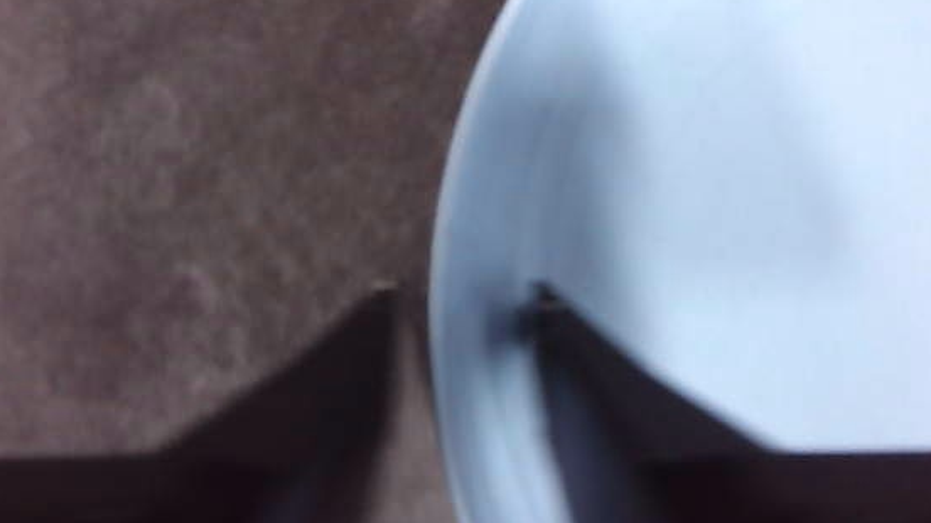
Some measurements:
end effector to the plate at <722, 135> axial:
1.0 inches
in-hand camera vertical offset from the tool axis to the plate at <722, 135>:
up 0.9 inches
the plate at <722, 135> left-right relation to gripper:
right
